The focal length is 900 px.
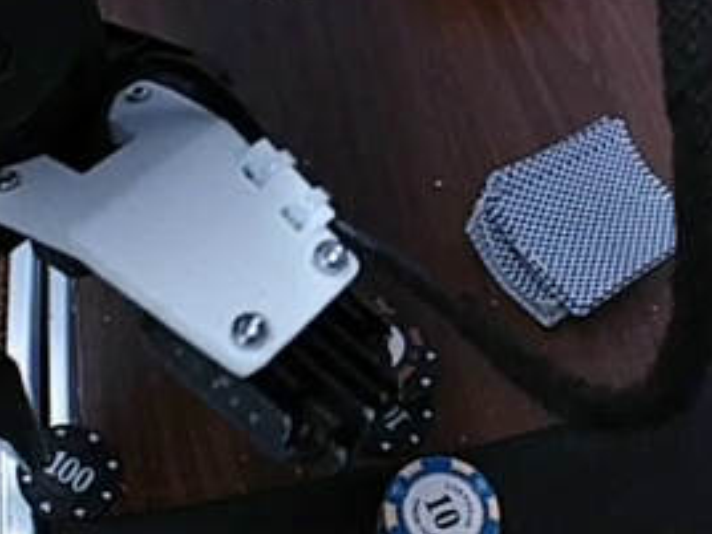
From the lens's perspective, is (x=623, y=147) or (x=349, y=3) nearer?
(x=623, y=147)

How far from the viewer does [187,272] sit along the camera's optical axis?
17.3 cm

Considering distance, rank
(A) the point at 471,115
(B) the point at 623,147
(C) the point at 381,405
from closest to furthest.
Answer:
1. (C) the point at 381,405
2. (B) the point at 623,147
3. (A) the point at 471,115

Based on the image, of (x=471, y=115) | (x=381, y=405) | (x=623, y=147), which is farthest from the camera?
(x=471, y=115)

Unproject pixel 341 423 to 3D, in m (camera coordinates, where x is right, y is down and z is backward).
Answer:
(-0.003, 0.031, -0.175)

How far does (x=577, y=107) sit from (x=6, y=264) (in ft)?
0.967

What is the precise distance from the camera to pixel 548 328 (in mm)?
388

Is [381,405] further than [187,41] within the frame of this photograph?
No

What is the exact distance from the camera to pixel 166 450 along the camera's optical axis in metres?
0.330

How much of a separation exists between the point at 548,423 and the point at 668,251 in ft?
0.311

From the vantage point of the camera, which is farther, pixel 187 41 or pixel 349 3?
pixel 349 3

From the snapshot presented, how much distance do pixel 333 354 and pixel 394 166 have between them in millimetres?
250

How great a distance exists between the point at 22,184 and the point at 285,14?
29.9 centimetres

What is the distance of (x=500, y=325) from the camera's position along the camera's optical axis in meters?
0.384

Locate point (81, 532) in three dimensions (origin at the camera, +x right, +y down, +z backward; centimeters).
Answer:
(-9.4, 9.3, -29.4)

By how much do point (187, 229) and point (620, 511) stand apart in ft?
0.790

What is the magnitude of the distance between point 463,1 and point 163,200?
35.1 cm

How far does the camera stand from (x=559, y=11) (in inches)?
19.66

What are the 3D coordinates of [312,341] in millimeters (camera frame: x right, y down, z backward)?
(-9, 15, -177)

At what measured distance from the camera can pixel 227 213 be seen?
18.2 centimetres

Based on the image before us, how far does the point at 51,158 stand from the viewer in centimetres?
18.5

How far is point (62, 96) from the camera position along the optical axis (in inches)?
7.21

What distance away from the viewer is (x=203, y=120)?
0.193 meters
